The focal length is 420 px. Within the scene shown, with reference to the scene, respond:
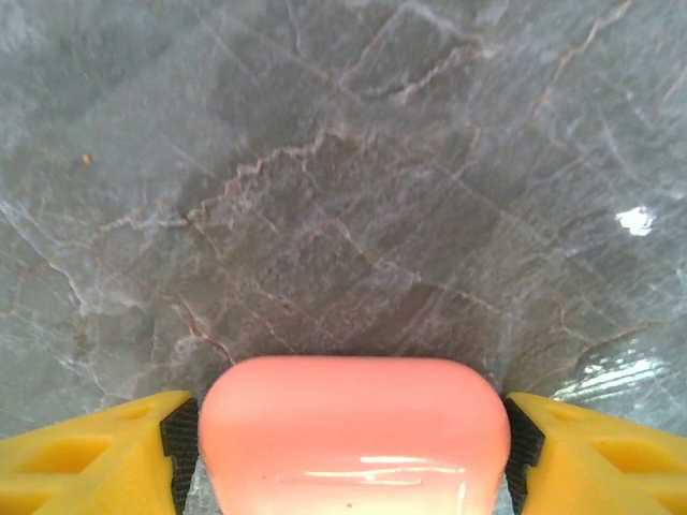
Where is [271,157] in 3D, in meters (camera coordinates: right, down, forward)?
(-0.013, -0.016, 0.070)

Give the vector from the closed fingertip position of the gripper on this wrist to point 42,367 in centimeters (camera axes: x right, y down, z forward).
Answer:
(-7.1, -0.9, 0.2)

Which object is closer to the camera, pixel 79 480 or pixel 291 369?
pixel 79 480

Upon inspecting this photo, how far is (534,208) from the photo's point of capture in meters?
0.071

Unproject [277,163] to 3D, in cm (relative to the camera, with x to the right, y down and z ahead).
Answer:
(-1.2, -1.5, 7.0)

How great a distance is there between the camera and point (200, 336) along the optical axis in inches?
3.48

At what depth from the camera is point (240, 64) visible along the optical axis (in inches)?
2.51

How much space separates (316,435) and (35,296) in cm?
6.5

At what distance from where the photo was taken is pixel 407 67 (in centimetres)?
6.3

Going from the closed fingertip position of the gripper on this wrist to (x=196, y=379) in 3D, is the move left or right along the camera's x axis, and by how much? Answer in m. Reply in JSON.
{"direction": "left", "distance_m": 0.034}

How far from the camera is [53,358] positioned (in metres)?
0.094

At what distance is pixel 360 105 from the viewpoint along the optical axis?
6.5 centimetres

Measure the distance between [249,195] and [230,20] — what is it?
0.027m

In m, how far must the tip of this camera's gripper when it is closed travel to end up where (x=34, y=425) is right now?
0.081

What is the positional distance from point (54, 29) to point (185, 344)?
0.061 meters

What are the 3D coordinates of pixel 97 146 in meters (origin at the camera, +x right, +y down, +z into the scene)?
(-0.043, -0.018, 0.071)

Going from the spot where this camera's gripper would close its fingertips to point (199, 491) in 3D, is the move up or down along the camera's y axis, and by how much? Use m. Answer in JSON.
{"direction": "down", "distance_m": 0.030}

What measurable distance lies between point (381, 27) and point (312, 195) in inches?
1.11

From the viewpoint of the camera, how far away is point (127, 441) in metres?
0.068

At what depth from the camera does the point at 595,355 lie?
8.5 cm

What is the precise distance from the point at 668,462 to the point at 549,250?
37 millimetres

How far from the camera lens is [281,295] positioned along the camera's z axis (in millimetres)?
83
